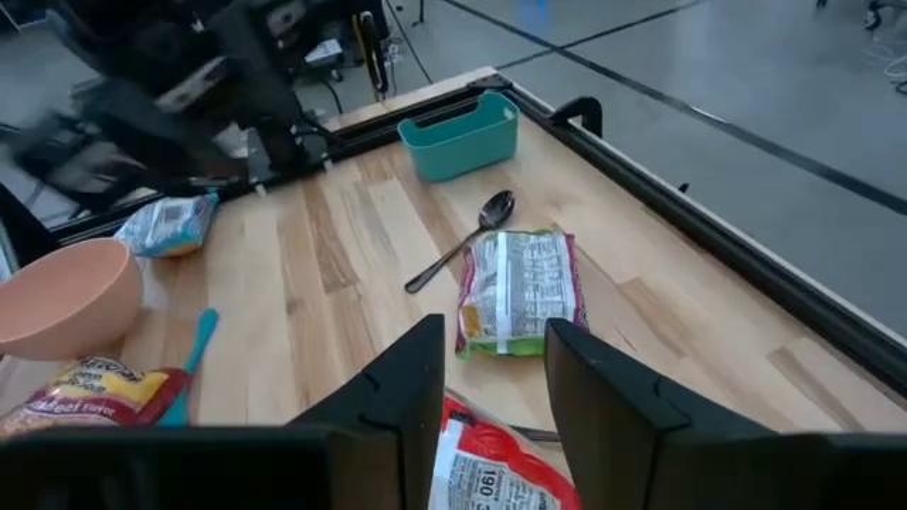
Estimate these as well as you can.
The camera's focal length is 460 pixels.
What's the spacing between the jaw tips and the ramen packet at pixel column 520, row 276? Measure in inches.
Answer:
11.4 inches
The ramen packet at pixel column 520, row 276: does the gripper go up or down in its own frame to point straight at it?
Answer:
down
